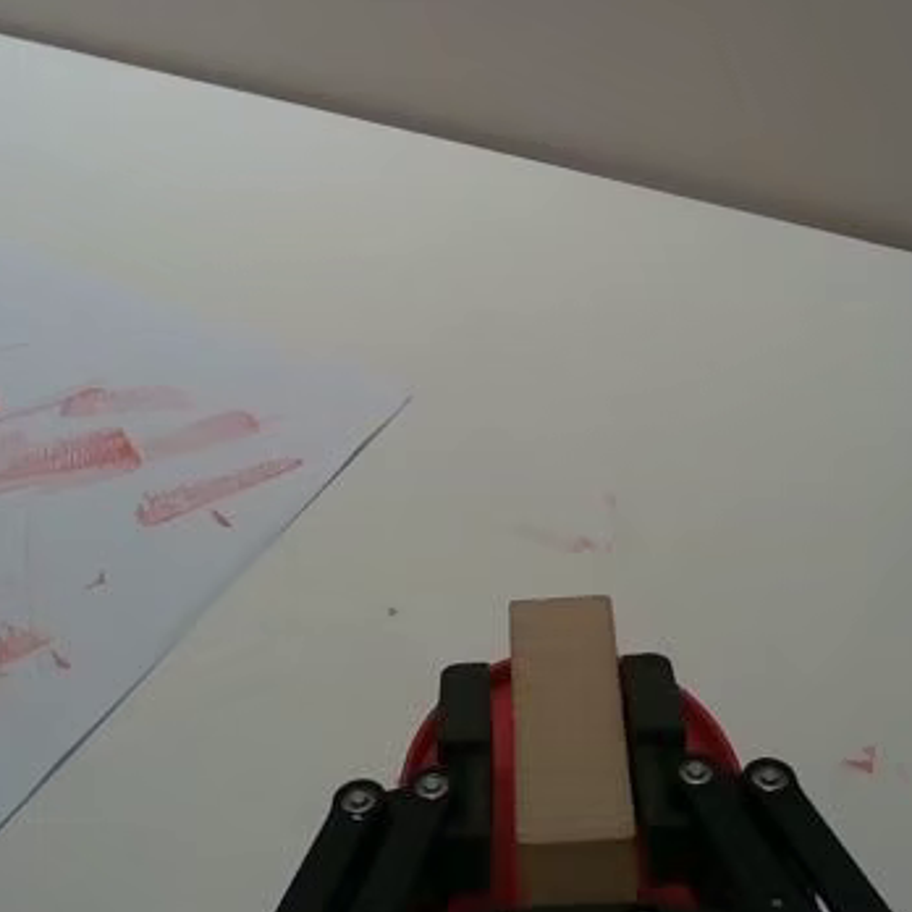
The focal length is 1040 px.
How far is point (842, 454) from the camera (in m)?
0.298
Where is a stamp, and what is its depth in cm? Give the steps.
Location: (564, 719)
Edges: (517, 753), (624, 747)
Size in the image = sqrt((624 - 517)^2 + (753 - 747)^2) = 107 px
Physical size: about 1.6 cm
Depth = focal length * physical size / size in the image = 1040 * 1.6 / 107 = 15.6 cm
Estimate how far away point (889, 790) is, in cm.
21.6
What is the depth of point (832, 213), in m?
0.389
